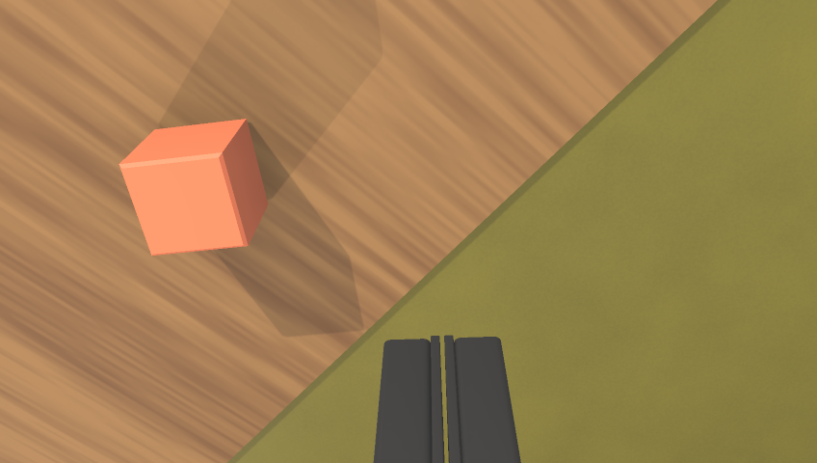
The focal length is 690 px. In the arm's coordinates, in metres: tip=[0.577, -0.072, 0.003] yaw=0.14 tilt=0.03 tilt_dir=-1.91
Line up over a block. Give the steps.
Block: pixel (197, 187)
Going straight down, the gripper lands at: (439, 150)
Offset right in the picture ≈ -0.058 m
Offset up in the picture ≈ 0.003 m
Picture right, in the arm's axes = (cos(yaw), sin(yaw)) = (cos(0.14), sin(0.14)) = (0.990, 0.140)
Picture up, in the arm's axes = (-sin(yaw), cos(yaw)) = (-0.140, 0.990)
Move = offset right × picture right + offset up × picture up = -0.058 × (0.990, 0.140) + 0.003 × (-0.140, 0.990) = (-0.058, -0.005) m
Goal = tip + move = (0.577, -0.072) + (-0.058, -0.005) = (0.519, -0.077) m
Length of the move = √((-0.058)² + (-0.005)²) = 0.058 m
Lined up before moving (within 0.02 m)? 0.058 ≥ 0.02, so no
